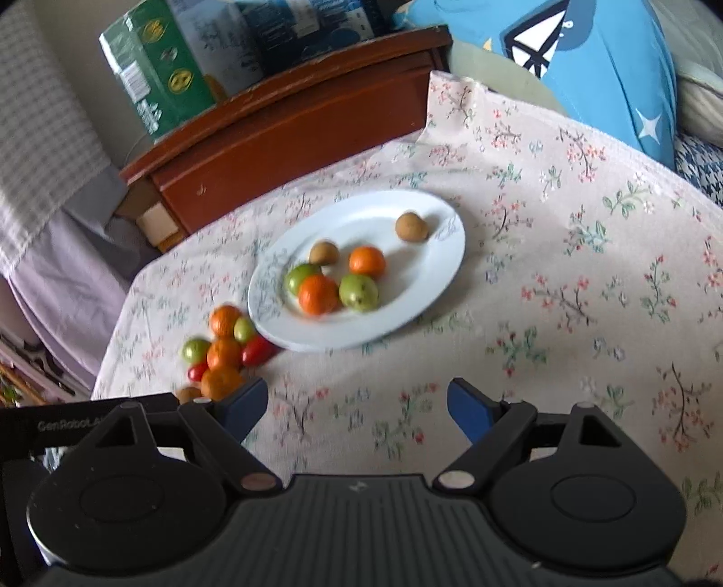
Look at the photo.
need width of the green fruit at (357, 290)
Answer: 29 millimeters
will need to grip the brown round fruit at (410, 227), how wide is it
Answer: 30 millimeters
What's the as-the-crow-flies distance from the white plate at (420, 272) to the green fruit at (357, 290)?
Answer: 56 millimeters
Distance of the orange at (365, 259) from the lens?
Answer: 264 millimeters
